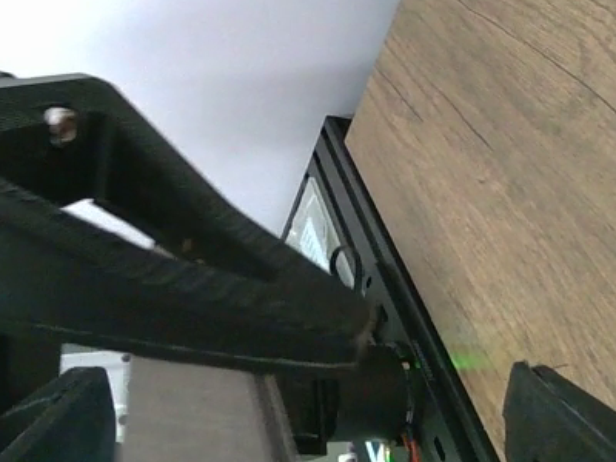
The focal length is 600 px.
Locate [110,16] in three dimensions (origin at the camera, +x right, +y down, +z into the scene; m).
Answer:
(-0.171, -0.185, 0.501)

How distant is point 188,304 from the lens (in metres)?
0.078

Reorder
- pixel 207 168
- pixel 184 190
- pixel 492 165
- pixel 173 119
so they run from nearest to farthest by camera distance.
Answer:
1. pixel 184 190
2. pixel 492 165
3. pixel 173 119
4. pixel 207 168

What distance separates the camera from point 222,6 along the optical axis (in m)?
0.518

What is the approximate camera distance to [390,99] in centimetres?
49.5

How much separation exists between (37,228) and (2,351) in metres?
0.067

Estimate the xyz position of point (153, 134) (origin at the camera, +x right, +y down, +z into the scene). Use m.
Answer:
(-0.030, -0.019, 0.115)

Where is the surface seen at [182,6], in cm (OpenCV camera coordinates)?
(-11.0, -19.6, 51.0)

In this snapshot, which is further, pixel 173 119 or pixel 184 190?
pixel 173 119

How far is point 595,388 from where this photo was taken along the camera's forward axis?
28.4cm

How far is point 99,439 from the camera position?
0.092m

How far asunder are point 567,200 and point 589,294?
0.160 feet

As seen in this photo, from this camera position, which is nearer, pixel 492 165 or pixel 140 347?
pixel 140 347

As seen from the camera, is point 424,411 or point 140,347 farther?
point 424,411

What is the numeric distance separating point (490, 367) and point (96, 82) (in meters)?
0.300

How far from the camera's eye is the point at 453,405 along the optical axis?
380 mm

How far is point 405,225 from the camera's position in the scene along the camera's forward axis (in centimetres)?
45.8

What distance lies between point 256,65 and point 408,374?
0.322 m

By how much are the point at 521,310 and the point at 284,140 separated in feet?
1.189

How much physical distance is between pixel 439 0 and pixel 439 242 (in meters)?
0.180

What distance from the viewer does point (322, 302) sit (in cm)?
8.9

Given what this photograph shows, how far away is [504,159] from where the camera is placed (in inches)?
13.96

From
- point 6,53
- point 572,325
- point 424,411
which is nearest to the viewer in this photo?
point 572,325
